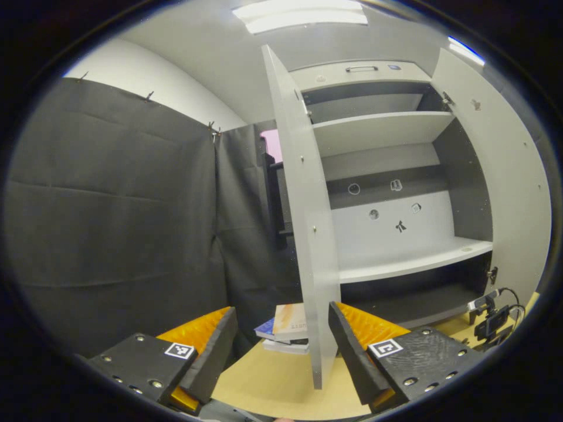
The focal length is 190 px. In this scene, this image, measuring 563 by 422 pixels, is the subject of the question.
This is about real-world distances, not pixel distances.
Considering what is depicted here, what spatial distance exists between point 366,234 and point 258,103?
280.4 cm

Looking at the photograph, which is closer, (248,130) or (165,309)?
(165,309)

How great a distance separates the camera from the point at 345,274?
1.478ft

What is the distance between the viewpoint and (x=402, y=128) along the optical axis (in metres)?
0.491

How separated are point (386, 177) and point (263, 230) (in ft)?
2.556

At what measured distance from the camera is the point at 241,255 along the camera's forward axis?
1129mm

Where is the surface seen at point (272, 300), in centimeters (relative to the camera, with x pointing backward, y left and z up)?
(-104.4, 5.0, -63.5)

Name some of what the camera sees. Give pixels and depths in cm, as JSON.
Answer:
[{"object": "cabinet", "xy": [399, 175], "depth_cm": 65.0}]

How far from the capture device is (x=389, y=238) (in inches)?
25.58

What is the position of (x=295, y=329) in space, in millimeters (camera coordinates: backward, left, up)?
(-553, -53, -488)

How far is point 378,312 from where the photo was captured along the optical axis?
18.30 inches

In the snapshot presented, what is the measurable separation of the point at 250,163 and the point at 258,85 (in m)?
1.819

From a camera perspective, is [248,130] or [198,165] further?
[248,130]

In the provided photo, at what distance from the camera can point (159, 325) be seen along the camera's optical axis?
0.600 m

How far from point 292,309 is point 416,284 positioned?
568 millimetres

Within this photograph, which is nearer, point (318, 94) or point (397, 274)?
point (397, 274)

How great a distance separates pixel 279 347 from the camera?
0.468m

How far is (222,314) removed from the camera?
13.1cm
